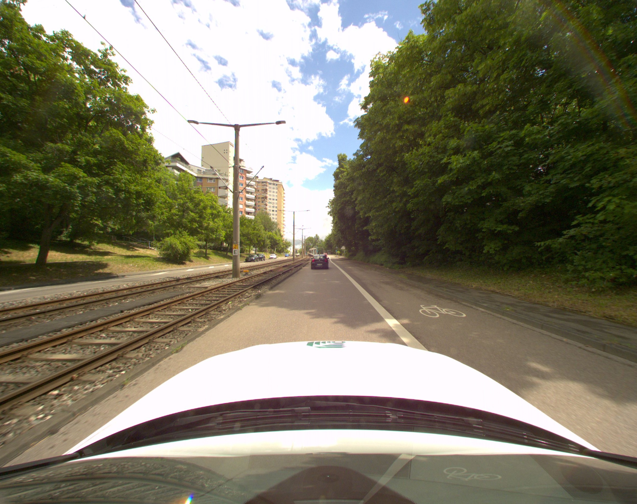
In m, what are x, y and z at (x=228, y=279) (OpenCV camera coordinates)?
(-5.61, 1.71, 14.09)

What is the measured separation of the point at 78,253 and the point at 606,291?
1460 inches

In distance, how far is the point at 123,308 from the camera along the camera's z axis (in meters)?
6.56

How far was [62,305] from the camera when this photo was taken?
24.4 ft

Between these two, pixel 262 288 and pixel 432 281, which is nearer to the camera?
pixel 262 288

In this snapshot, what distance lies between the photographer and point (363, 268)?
22.8 metres

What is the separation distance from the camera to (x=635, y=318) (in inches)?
178

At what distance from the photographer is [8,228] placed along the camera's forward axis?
2207cm

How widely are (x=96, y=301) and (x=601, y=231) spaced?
14.7 meters

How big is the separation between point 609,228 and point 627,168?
1.65m

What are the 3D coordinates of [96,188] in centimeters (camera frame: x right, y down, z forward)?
(-1355, -366, 1424)

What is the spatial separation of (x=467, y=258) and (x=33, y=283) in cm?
2314

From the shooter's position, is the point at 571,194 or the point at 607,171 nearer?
the point at 607,171

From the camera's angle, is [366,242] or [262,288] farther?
[366,242]

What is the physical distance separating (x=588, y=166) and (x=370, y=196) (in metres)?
12.5

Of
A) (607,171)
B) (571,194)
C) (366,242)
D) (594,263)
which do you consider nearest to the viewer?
(607,171)

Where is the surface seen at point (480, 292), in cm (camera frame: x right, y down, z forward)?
(536, 141, 813)

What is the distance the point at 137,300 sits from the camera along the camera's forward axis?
769 centimetres

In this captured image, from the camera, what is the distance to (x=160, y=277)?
1552cm

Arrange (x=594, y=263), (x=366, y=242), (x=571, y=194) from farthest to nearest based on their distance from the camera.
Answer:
1. (x=366, y=242)
2. (x=571, y=194)
3. (x=594, y=263)

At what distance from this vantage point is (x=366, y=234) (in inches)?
1304

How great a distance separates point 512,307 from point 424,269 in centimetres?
1057

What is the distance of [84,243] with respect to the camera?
28849 mm
